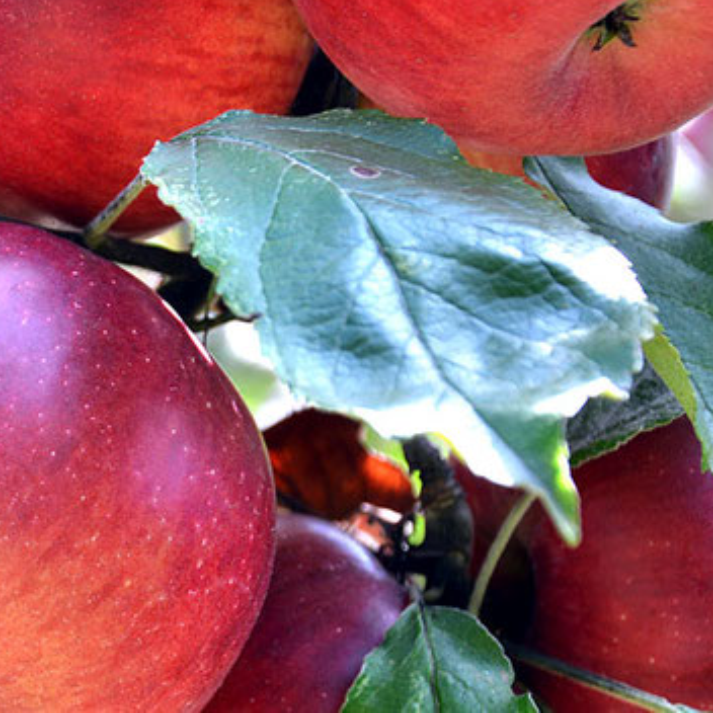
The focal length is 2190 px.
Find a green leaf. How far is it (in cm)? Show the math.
Position in the image: (410, 286)
Endpoints: (159, 144), (620, 391)
Apparent span = √((620 − 159)² + (391 − 144)²) = 523 px
True span ≈ 6.3 cm
Depth = focal length × true span ÷ apparent span = 2190 × 6.3 ÷ 523 = 26.4 cm
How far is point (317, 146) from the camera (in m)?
0.28
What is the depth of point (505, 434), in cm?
24.5
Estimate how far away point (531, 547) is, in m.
0.34
